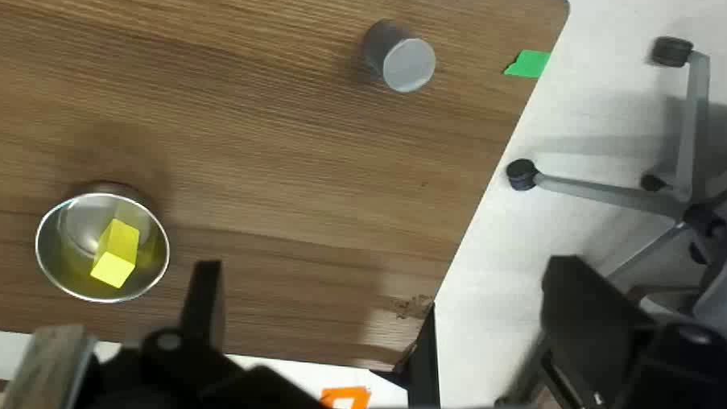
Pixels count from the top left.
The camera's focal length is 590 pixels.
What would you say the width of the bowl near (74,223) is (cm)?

Something like 11.6cm.

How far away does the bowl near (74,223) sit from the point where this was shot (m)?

I'd say 0.564m.

